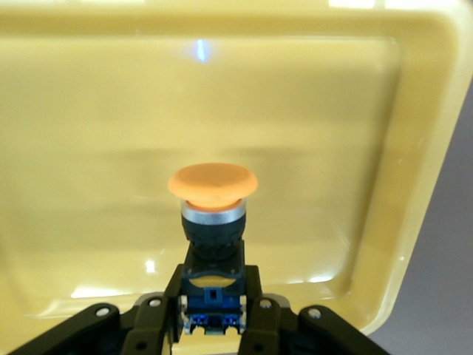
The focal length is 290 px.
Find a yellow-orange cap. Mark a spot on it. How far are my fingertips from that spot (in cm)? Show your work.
Where the fingertips would meet: at (219, 282), depth ≈ 16.4 cm
Yellow-orange cap: at (213, 199), depth ≈ 12.9 cm
Forward = object depth − fingertip depth = 12.9 − 16.4 = -3.5 cm
Right of the fingertips ≈ -0.1 cm
Down from the fingertips ≈ -5.0 cm
Straight-line distance = √(forward² + right² + down²) = √((-3.5)² + (-0.1)² + (-5.0)²) = 6.1 cm
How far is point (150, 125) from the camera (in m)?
0.180
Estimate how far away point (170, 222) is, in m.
0.211
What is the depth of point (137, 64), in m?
0.164
